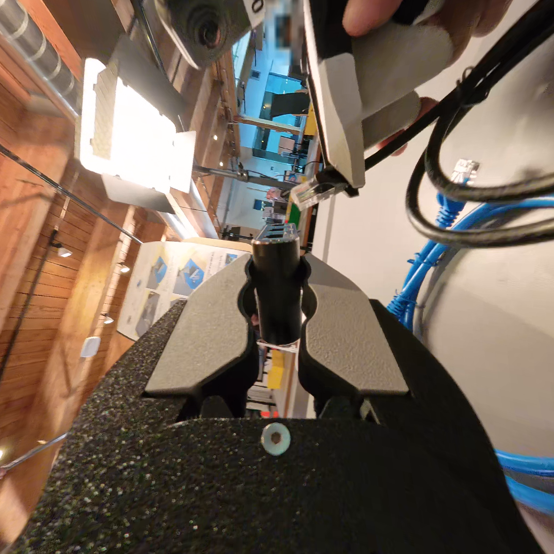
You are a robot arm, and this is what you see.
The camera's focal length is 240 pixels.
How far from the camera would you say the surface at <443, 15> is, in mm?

120 millimeters

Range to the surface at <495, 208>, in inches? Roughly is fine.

5 inches

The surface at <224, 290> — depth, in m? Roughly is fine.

0.10 meters

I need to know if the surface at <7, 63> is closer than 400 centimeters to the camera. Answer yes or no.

yes

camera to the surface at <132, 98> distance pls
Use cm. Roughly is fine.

56 centimeters

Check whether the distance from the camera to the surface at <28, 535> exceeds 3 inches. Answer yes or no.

no

